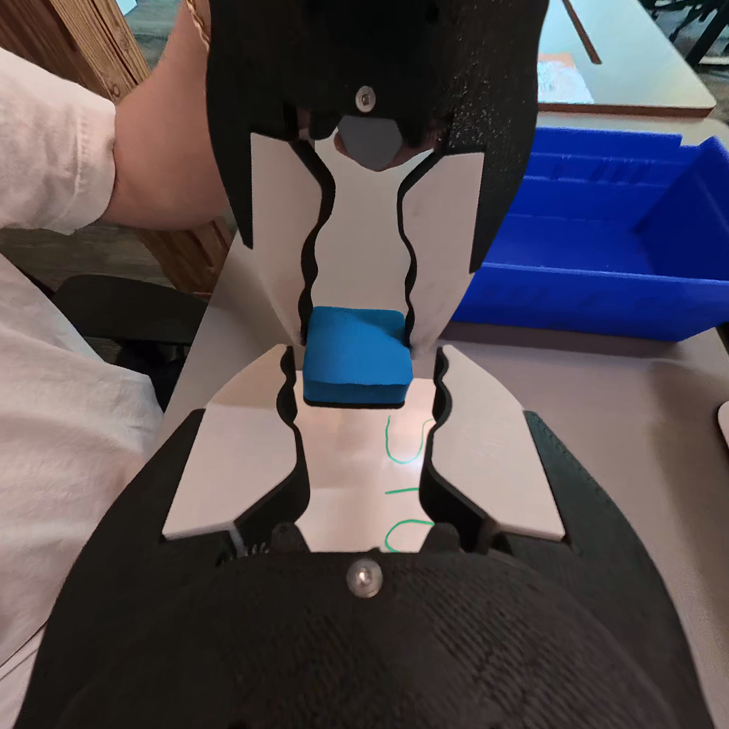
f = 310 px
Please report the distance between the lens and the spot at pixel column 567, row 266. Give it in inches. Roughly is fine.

15 inches

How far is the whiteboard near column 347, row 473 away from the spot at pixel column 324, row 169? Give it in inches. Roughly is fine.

9 inches

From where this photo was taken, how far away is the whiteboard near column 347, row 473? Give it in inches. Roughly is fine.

11 inches

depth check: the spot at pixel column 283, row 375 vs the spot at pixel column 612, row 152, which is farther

the spot at pixel column 612, row 152

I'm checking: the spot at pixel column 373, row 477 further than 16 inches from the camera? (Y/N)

N

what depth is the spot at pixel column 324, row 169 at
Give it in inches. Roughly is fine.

4 inches

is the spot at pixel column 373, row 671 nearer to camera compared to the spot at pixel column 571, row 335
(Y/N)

Y

